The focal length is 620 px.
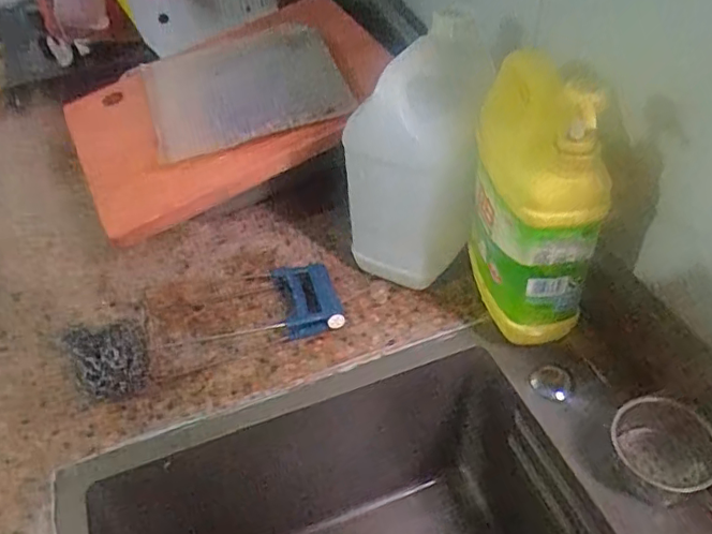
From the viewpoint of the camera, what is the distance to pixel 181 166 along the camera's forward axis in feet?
1.964

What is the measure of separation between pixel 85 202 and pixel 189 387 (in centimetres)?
31.8

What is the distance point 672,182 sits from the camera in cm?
45.9

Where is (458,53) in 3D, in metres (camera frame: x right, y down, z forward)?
(0.089, -0.187, 0.541)

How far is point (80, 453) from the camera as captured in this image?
504 millimetres

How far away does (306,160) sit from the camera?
0.625 meters

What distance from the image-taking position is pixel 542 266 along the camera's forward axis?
0.465 m

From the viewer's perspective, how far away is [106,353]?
51.1 centimetres

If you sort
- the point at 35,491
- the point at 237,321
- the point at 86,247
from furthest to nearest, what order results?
the point at 86,247, the point at 237,321, the point at 35,491

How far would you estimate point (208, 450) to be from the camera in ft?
1.662

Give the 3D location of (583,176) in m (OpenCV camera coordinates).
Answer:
(0.151, -0.060, 0.412)

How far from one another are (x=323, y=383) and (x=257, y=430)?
2.63 inches

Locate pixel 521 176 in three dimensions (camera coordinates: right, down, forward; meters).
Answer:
(0.116, -0.063, 0.434)

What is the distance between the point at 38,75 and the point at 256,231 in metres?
0.444

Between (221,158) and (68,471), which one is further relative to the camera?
(221,158)

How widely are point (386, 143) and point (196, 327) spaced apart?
255mm

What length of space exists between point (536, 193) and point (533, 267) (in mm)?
68

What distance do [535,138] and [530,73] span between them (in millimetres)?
51

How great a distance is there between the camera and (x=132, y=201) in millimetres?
648

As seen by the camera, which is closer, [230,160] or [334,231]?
[230,160]

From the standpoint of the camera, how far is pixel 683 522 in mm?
451

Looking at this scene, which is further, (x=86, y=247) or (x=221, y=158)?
(x=86, y=247)

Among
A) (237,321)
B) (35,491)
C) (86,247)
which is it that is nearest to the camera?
(35,491)
